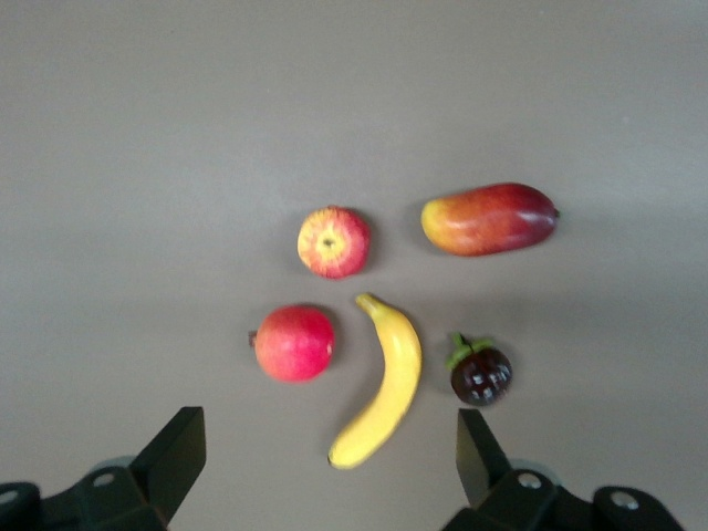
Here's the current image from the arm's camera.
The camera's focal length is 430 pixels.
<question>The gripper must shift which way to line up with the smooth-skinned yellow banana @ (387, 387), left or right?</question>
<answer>right</answer>
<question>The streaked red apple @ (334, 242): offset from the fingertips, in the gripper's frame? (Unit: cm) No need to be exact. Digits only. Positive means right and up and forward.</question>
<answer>[-1, 7, 24]</answer>
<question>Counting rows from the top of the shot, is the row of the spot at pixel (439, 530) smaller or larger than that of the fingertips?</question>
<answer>Larger</answer>
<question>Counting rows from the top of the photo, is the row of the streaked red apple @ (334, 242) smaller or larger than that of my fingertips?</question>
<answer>Smaller</answer>
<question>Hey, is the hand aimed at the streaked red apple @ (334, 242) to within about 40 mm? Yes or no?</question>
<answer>No</answer>
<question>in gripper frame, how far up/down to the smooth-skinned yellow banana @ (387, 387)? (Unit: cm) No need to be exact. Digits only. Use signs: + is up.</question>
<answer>-8</answer>
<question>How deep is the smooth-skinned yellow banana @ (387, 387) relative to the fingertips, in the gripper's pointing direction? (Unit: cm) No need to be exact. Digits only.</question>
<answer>27</answer>
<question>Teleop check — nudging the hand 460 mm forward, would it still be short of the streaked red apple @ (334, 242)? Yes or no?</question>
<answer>No</answer>
